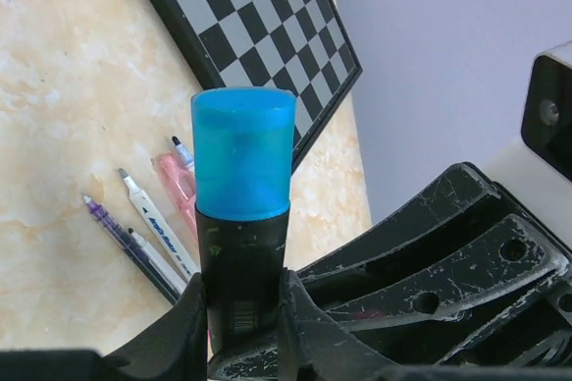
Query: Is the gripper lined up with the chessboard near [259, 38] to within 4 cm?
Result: No
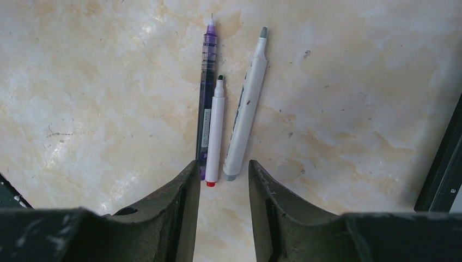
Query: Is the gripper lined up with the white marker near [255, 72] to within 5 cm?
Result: Yes
